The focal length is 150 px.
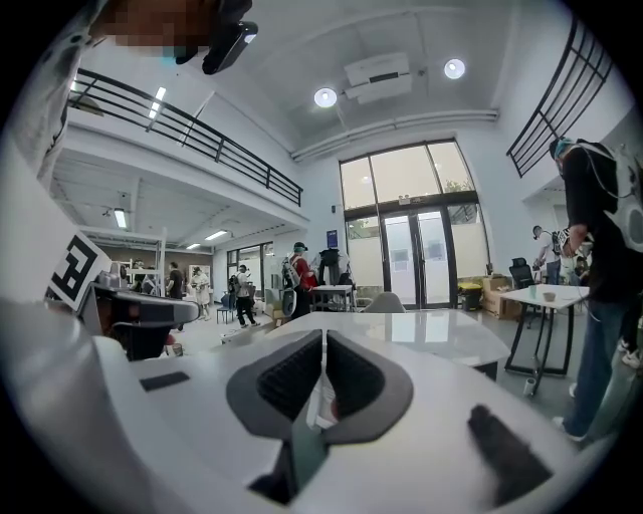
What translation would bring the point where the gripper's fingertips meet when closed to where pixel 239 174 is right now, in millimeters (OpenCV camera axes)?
(-1644, -1666, 2388)

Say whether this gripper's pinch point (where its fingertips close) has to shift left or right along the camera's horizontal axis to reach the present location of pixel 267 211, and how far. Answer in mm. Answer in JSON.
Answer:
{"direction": "left", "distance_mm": 1244}

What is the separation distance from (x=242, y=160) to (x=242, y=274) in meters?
2.843

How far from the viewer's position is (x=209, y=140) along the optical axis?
203.1 centimetres

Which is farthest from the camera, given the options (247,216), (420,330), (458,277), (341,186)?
(341,186)

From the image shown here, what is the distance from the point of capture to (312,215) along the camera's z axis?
441.3 centimetres

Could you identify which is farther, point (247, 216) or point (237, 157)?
point (247, 216)

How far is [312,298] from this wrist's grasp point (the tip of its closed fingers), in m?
2.978

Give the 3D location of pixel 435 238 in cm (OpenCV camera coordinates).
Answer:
(268.2, -46.2, 320.4)

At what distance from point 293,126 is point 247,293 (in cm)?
550.3

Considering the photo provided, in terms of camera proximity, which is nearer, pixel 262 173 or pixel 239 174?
pixel 239 174

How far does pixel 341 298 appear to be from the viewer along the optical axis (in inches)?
133.67

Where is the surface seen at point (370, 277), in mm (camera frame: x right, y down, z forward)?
(1187, 531, 3880)

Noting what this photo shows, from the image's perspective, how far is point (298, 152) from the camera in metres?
4.267

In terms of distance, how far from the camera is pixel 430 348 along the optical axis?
50.9 cm

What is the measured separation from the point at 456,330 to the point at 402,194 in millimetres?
3855

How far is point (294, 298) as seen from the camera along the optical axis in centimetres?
238.6

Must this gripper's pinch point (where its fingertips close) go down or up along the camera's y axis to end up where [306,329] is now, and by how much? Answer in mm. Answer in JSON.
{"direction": "down", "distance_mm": 402}

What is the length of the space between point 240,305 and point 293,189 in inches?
146.81

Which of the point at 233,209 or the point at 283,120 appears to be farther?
the point at 283,120

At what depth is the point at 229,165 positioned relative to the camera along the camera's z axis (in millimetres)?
2464

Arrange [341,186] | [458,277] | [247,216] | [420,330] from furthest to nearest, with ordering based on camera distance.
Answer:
[341,186] → [247,216] → [458,277] → [420,330]

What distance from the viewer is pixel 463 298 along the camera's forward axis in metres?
2.655

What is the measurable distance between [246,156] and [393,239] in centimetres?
406.8

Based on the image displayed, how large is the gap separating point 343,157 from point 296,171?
5.188ft

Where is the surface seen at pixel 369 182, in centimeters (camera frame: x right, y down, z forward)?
(126.8, -216.5, 401.2)

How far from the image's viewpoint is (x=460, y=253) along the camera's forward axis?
2909 millimetres
